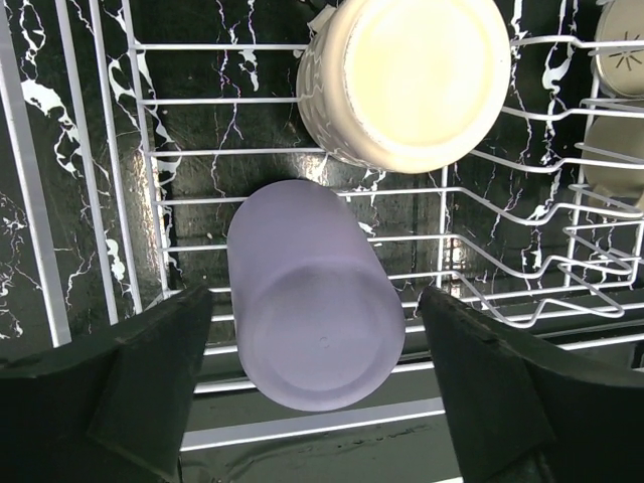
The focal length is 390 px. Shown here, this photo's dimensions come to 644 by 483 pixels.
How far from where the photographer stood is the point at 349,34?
0.151 meters

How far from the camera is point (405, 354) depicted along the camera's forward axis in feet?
1.051

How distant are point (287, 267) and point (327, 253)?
1.5cm

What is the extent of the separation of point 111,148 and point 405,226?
203 mm

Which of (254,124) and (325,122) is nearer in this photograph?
(325,122)

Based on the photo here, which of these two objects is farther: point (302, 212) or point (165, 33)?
point (165, 33)

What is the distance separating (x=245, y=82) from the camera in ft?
0.819

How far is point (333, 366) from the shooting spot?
13.8 cm

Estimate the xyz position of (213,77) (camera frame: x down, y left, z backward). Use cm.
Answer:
(-10.5, 6.9, -24.6)

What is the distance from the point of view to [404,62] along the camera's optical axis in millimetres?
157

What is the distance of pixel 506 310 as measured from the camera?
1.068 ft

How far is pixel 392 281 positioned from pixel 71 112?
242mm

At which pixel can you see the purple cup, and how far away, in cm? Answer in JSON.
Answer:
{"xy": [317, 332], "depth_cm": 13.4}

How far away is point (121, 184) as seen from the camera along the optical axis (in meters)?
0.250

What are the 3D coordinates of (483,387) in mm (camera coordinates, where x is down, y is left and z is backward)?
(36, -40, -97)

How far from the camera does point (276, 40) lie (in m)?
0.247

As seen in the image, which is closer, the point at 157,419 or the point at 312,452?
the point at 157,419

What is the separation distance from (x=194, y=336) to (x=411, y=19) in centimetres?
14.4
